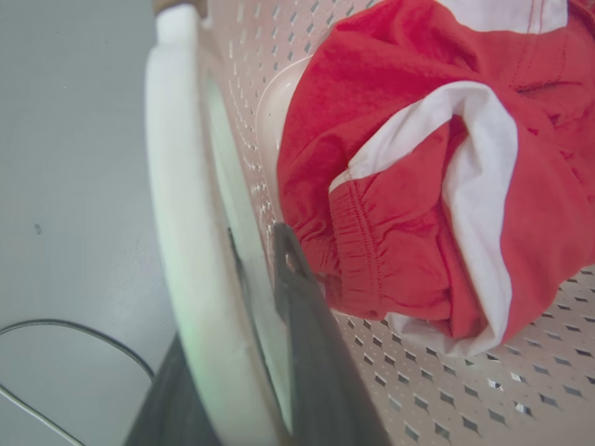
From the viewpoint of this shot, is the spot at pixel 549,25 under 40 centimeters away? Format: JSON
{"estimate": true}
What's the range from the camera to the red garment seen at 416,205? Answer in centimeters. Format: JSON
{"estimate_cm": 17.8}
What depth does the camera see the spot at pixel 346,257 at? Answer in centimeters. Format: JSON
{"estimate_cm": 18.8}
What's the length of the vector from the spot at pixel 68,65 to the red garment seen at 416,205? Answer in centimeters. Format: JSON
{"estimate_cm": 44.9}
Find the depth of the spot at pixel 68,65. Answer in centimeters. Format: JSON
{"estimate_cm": 35.4}
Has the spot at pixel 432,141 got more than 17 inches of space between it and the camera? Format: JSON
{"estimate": false}
